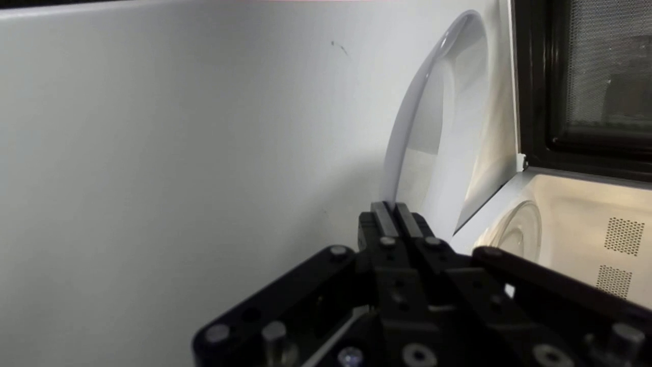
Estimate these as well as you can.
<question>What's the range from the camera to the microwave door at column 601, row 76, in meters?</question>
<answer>about 0.452m</answer>
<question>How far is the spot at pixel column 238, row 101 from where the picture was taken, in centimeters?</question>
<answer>about 21.2cm</answer>
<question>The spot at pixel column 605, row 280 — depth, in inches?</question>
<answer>about 22.4in</answer>
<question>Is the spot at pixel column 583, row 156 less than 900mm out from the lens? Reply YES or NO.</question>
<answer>YES</answer>
